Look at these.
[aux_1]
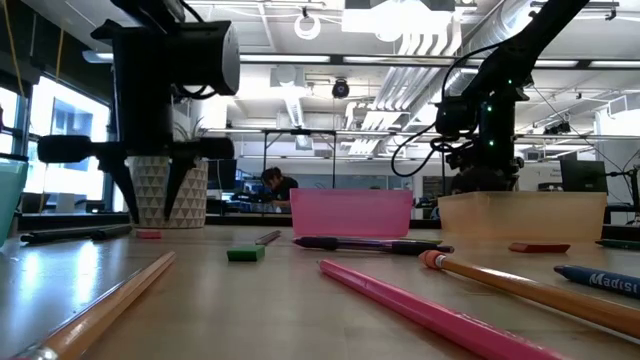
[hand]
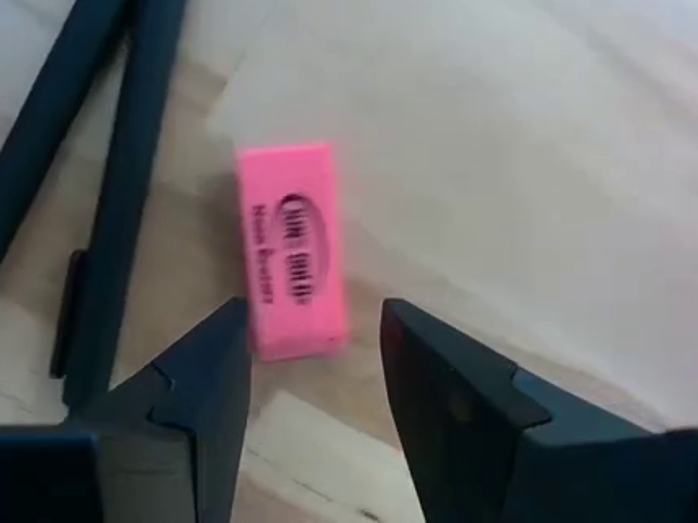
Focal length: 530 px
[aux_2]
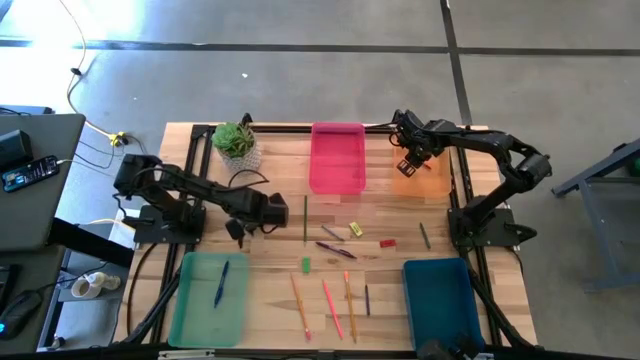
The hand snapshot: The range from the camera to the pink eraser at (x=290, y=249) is 4.7in.
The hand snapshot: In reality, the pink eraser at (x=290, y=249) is 0.9in wide.
